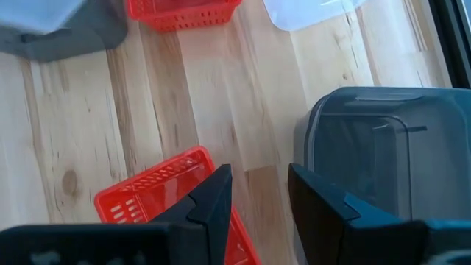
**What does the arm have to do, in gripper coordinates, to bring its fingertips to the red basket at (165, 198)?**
Left 94 mm, down 110 mm, forward 134 mm.

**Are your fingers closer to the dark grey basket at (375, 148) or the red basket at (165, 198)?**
The red basket.

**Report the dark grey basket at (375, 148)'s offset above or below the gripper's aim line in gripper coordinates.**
Down 62 mm.

